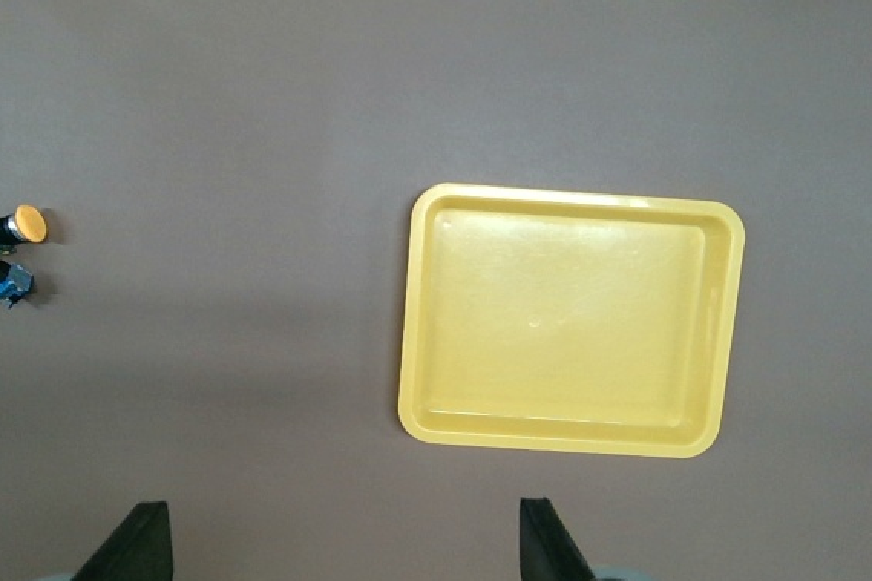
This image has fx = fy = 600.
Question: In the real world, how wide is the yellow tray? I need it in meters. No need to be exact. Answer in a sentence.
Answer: I'd estimate 0.33 m.

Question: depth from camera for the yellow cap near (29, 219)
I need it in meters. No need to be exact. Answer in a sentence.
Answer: That's 0.59 m.

